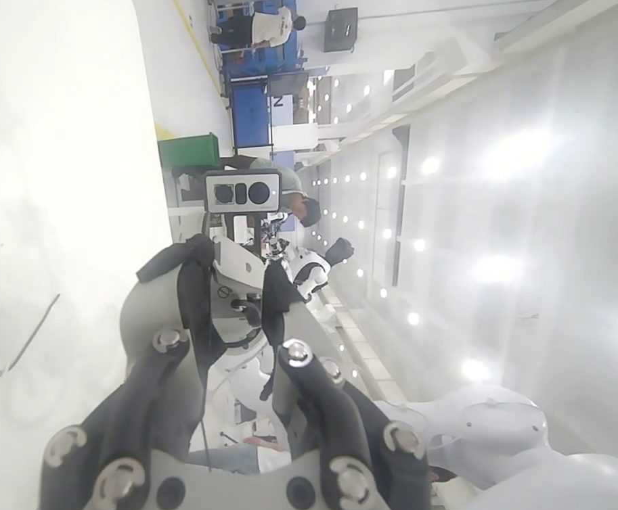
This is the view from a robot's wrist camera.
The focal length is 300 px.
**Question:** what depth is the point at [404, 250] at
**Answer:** 584 centimetres

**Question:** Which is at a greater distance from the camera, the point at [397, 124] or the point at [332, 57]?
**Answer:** The point at [397, 124]

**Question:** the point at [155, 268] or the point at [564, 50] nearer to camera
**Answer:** The point at [155, 268]

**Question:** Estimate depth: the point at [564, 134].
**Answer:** 390 centimetres

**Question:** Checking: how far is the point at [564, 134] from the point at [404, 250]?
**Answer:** 246 centimetres

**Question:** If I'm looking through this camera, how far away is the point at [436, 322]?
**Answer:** 524 centimetres

